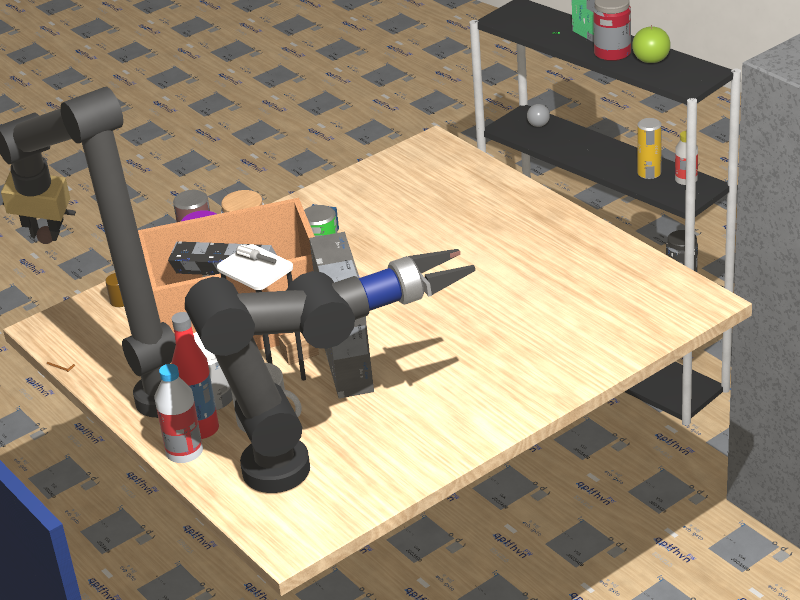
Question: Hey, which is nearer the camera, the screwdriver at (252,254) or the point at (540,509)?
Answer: screwdriver at (252,254)

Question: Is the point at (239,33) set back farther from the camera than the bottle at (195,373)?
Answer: Yes.

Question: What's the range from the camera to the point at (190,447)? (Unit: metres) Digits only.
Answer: 2.96

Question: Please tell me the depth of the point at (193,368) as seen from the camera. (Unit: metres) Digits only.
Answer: 2.94

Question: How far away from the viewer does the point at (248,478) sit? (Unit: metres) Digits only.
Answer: 2.89

